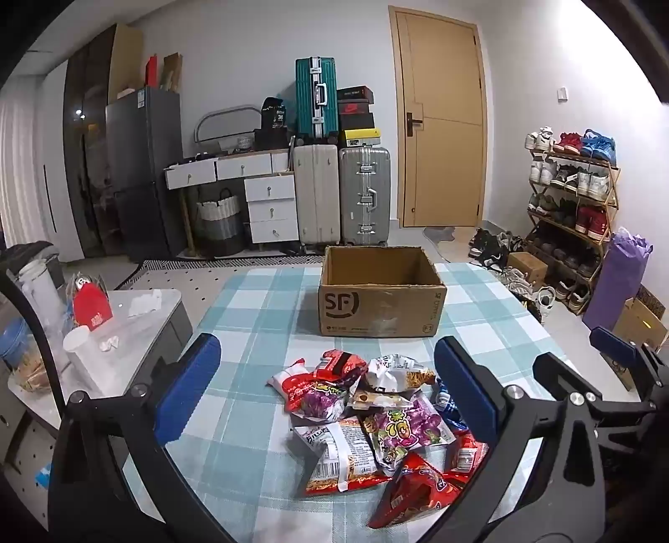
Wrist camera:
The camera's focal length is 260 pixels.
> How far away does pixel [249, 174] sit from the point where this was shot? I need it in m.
1.94 m.
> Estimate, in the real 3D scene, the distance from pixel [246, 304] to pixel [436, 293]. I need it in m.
0.47 m.
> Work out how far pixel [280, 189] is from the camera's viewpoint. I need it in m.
2.00 m.
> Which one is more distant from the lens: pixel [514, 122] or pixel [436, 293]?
Pixel [514, 122].
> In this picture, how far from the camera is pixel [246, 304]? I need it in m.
0.65 m.
